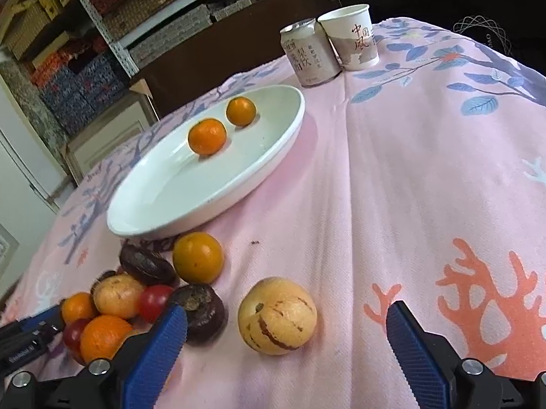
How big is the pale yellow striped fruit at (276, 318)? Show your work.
True size ≈ 3.8 cm
Endpoints: (253, 349), (301, 286)
Size in the image = √((301 - 253)² + (349 - 286)²) = 79 px
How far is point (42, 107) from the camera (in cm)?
117.9
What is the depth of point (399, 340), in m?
0.097
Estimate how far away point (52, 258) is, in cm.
40.9
